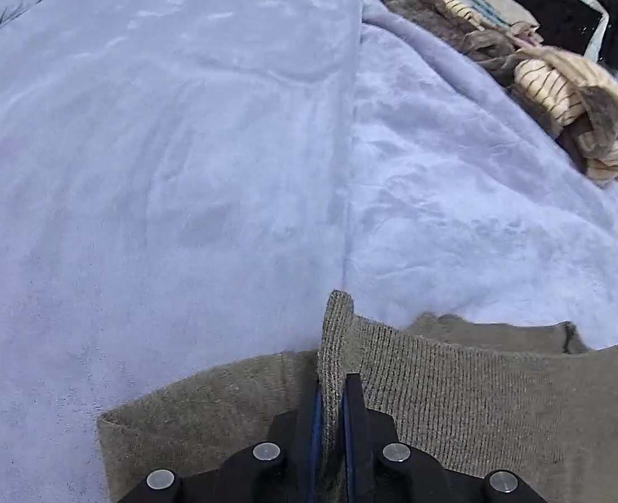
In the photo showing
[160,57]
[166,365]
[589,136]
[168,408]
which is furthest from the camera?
[589,136]

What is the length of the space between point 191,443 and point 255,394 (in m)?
0.037

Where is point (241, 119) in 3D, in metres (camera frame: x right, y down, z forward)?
(-0.055, -0.106, 0.258)

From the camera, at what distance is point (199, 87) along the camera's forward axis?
0.263 m

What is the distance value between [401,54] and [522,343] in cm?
39.7

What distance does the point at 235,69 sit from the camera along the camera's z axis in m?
0.291

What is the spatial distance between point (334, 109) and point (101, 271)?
0.789ft

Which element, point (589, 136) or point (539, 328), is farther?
point (589, 136)

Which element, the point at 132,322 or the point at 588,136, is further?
the point at 588,136

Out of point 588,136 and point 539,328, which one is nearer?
point 539,328

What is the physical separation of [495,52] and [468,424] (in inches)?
26.38

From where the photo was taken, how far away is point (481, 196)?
287 mm

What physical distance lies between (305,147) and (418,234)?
0.360 ft

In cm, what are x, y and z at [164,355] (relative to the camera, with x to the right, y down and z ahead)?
(-7.4, 5.0, 15.9)

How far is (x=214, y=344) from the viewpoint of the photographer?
170 mm

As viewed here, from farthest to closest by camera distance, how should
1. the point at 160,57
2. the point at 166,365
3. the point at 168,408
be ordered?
1. the point at 160,57
2. the point at 166,365
3. the point at 168,408

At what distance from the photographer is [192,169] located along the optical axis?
0.721ft

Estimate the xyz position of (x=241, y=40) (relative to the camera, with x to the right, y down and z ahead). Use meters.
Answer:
(-0.076, -0.232, 0.322)

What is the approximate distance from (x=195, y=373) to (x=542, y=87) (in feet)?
2.018

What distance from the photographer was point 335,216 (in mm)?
233

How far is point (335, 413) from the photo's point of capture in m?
0.104

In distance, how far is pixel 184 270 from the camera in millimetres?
185

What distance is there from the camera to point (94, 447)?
0.400 ft
